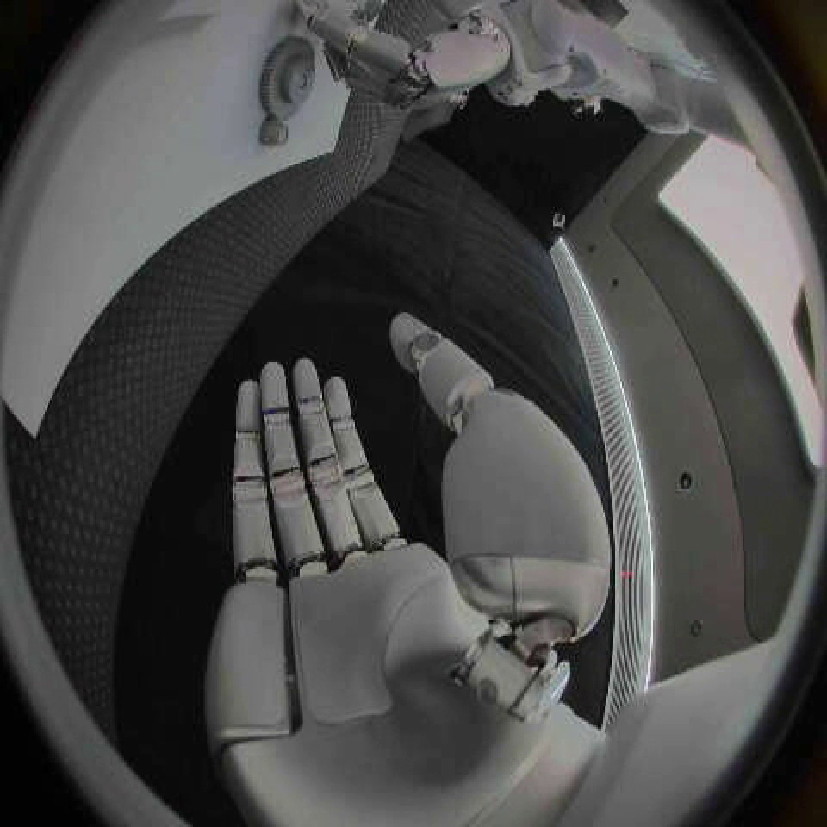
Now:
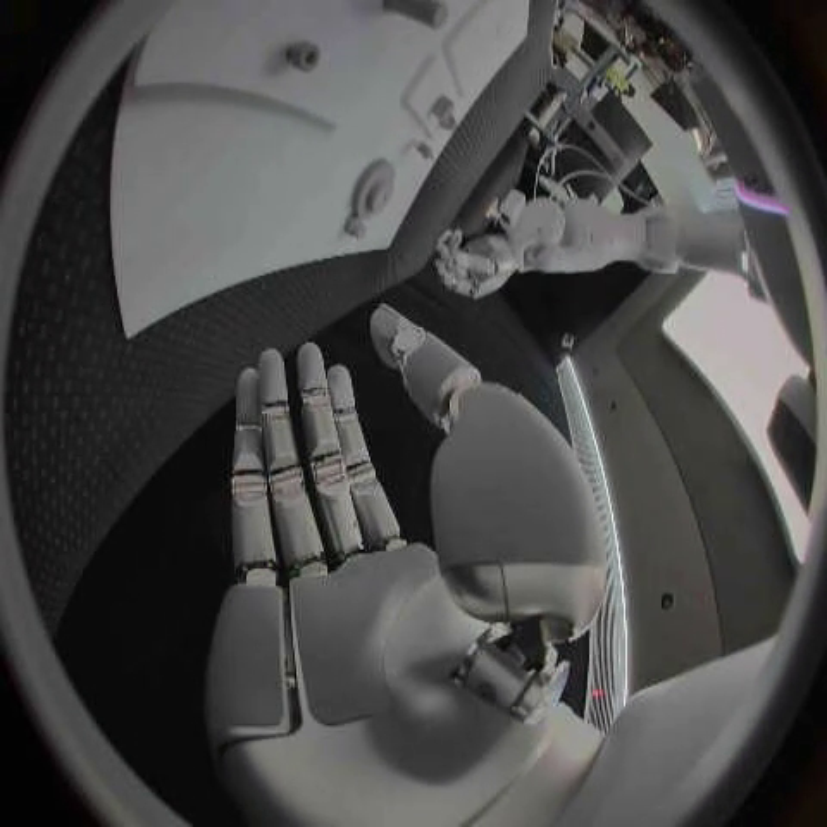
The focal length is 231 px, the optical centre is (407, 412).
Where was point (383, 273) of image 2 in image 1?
[334, 183]
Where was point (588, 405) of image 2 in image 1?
[587, 285]
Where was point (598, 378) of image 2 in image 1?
[595, 255]
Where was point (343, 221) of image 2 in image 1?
[256, 129]
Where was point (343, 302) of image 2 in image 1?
[294, 231]
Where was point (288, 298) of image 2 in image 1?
[213, 253]
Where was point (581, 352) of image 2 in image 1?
[574, 230]
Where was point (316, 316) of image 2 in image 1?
[262, 259]
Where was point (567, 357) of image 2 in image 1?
[560, 237]
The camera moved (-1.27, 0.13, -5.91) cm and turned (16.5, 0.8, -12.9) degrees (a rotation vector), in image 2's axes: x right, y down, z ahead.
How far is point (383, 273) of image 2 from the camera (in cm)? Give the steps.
Same point in image 1: (334, 183)
Lens distortion: too large to triangulate
Depth by eye: about 45.0 cm
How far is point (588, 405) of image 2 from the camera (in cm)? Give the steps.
Same point in image 1: (587, 285)
Lens distortion: too large to triangulate
Depth by eye: about 188.2 cm
